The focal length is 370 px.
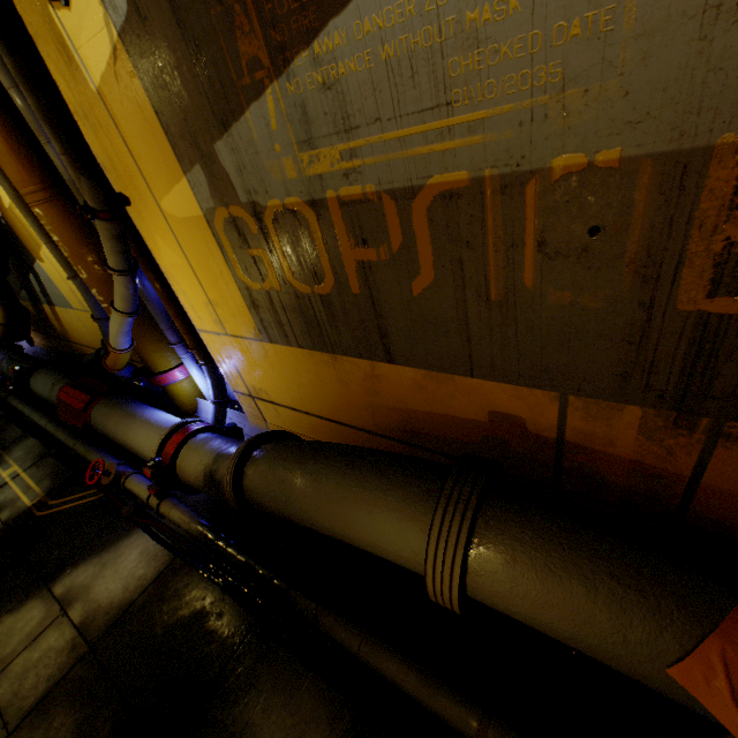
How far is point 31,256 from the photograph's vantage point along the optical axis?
6.72 m

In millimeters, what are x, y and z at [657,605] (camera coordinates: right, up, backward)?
(1342, -1101, -1715)

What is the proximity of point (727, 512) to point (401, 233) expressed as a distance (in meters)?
2.74

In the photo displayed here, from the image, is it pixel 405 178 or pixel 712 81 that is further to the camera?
pixel 405 178

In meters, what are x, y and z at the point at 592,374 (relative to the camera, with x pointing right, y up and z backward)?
(1.38, -0.03, -2.28)

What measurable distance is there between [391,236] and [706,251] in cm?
162

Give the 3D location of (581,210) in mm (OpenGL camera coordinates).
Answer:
(1036, 772, -1797)

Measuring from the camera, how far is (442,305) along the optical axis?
2.56 m

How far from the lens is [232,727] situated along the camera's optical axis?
9.98 ft

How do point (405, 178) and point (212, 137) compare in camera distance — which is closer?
point (405, 178)

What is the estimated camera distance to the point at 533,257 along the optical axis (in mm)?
2051

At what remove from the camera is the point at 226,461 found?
4.06m

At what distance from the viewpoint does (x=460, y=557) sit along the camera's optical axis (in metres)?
2.02

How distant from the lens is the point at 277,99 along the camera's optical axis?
2299 mm

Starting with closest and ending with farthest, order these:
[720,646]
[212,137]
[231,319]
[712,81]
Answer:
1. [712,81]
2. [720,646]
3. [212,137]
4. [231,319]

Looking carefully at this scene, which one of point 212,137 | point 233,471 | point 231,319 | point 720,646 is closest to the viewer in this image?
point 720,646

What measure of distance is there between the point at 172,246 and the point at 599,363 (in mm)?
4118

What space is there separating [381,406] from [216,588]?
273 centimetres

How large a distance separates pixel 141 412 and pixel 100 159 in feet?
12.0

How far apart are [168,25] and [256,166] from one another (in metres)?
0.93

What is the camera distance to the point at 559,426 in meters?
2.65

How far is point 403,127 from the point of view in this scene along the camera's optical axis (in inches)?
78.9

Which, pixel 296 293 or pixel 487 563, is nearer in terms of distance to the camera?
pixel 487 563
